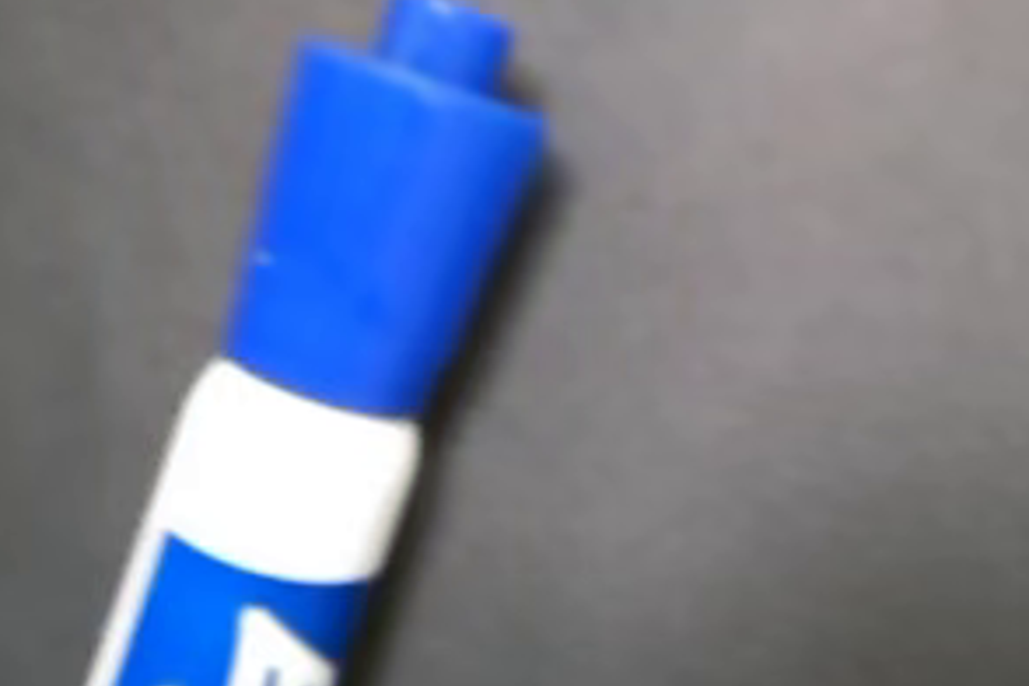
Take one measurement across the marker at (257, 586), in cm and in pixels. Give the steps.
Real size: about 1.6 cm
Edges: (139, 546), (358, 620)
Apparent size = sqrt((358 - 139)^2 + (620 - 546)^2) = 231 px
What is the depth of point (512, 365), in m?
0.091
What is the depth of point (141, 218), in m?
0.101
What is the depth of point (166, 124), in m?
0.100
